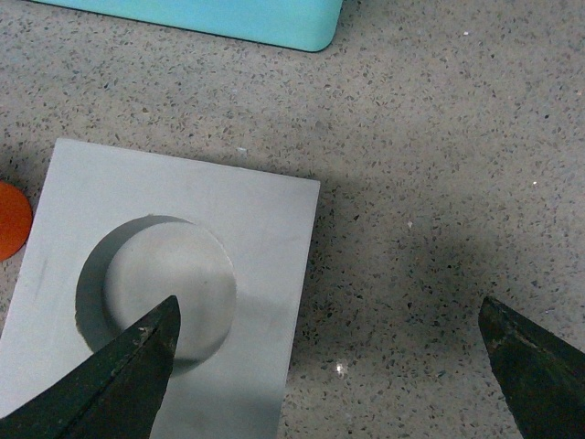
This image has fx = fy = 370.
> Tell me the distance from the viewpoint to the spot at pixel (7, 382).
4.3 inches
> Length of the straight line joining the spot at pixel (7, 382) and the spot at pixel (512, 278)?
8.5 inches
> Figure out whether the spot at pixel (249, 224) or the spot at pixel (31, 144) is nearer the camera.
the spot at pixel (249, 224)
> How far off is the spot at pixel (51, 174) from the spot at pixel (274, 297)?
3.3 inches
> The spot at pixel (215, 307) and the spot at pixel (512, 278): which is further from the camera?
the spot at pixel (512, 278)
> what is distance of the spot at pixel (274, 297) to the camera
4.3 inches
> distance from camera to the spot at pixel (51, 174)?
4.6 inches
